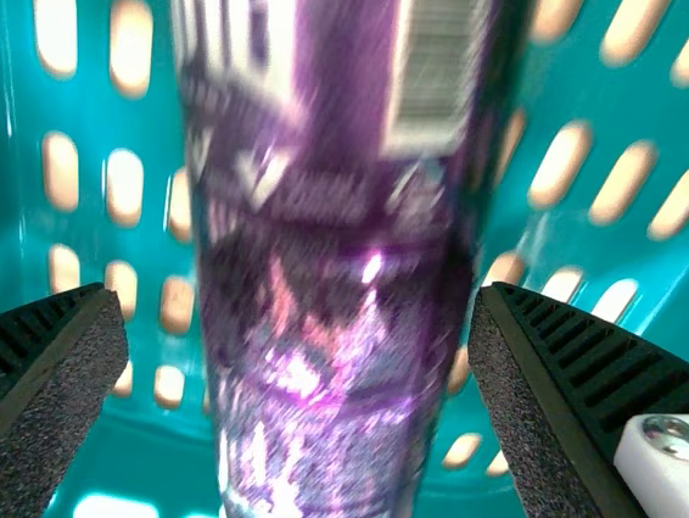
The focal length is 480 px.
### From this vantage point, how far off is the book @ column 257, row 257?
No book in view, so I can't say.

### The spot at column 581, row 44 closer than the spot at column 377, row 246? Answer yes or no.
No

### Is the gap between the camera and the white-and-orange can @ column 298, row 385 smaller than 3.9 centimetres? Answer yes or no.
I don't see any white-and-orange can in this image.

### Do you have the purple can in sight? Answer yes or no.
Yes

